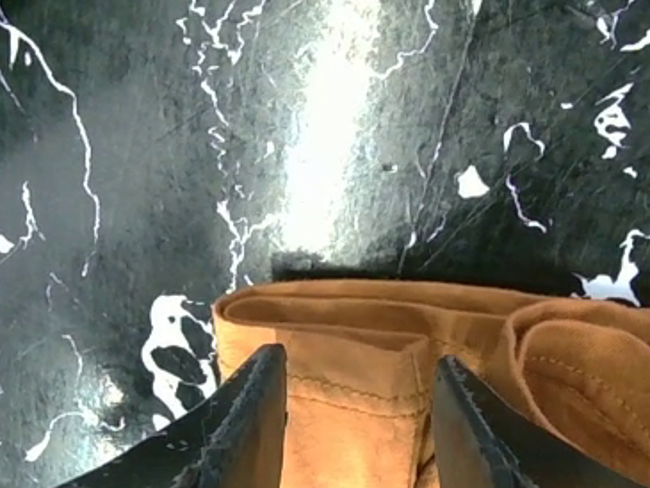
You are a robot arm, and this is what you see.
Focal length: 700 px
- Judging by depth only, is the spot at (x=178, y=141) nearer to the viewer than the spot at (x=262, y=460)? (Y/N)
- N
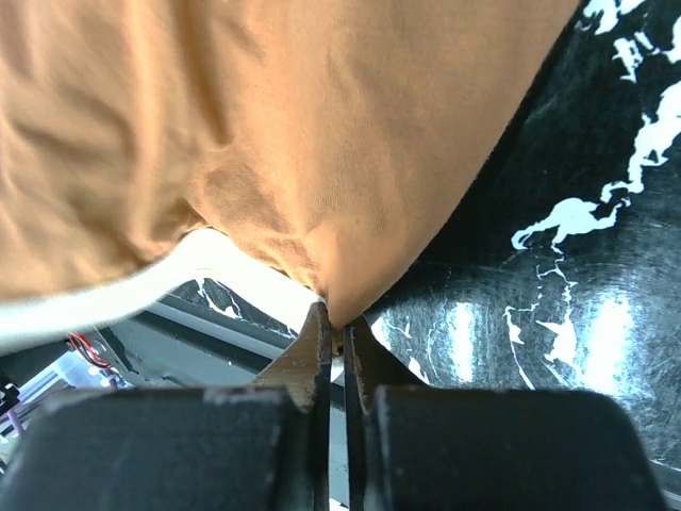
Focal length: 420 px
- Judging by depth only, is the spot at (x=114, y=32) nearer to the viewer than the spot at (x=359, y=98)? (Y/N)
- N
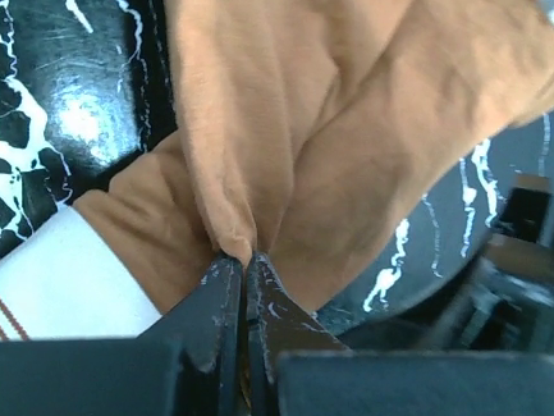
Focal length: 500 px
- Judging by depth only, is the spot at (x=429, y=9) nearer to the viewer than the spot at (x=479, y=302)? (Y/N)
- N
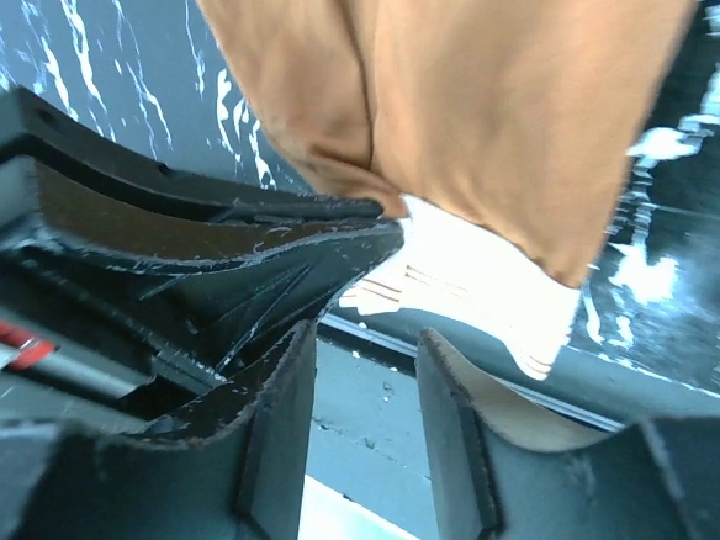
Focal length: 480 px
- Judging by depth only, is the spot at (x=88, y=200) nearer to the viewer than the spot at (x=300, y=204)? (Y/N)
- Y
